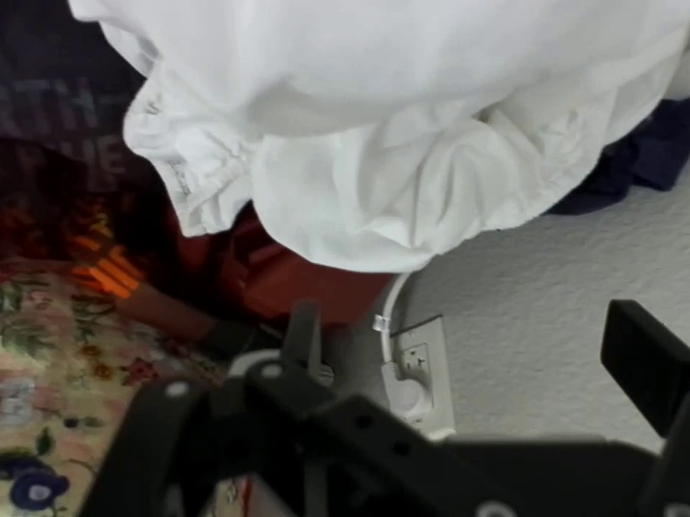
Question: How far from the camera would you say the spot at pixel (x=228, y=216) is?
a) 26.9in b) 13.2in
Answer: b

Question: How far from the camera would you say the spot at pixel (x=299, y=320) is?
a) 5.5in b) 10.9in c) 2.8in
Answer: a

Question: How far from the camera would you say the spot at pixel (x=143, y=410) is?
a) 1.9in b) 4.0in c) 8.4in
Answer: b

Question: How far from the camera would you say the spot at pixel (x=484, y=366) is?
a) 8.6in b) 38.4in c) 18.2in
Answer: c

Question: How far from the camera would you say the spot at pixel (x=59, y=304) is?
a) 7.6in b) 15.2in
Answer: b

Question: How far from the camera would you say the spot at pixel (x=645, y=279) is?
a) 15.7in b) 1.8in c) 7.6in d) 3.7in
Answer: a

